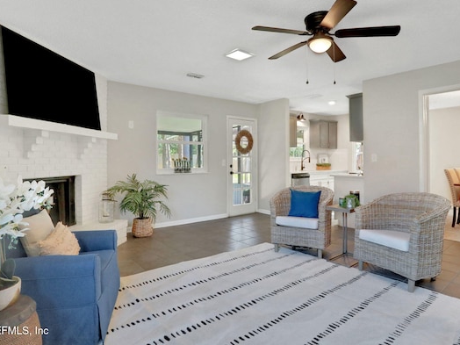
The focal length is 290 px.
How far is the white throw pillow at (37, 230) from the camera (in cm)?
205.3
